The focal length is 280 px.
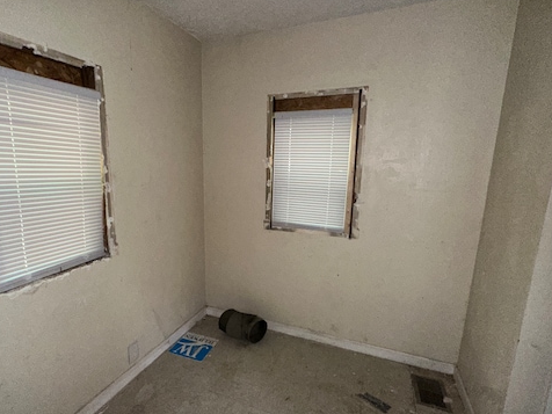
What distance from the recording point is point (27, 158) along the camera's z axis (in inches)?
48.6

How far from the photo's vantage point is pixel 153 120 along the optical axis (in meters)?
1.97

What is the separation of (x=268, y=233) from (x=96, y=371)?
1.62 metres

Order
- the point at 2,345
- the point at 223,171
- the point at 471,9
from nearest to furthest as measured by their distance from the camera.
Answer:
the point at 2,345
the point at 471,9
the point at 223,171

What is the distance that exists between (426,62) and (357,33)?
20.2 inches

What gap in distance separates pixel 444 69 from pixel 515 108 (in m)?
0.50

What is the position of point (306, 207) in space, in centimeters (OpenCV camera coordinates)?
(24, 1, 243)

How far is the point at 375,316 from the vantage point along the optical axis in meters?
2.33

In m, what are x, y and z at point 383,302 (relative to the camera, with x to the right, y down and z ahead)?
(0.84, 0.77, 2.30)

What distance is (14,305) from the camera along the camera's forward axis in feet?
3.87

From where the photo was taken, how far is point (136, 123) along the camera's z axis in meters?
1.82

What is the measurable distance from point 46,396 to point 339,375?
1.89m

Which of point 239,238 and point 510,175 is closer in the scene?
point 510,175

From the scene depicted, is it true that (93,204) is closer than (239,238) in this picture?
Yes

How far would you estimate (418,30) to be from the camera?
2.03 meters

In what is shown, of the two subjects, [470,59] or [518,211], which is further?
[470,59]

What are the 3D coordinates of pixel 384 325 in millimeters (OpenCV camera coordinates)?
(858, 971, 2320)

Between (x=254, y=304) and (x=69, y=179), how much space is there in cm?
190

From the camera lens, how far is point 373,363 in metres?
2.27

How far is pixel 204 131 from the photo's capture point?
2560 mm

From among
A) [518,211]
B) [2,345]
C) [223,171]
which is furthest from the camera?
[223,171]

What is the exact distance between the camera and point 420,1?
1.99 metres

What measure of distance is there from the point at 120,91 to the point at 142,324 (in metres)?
1.65
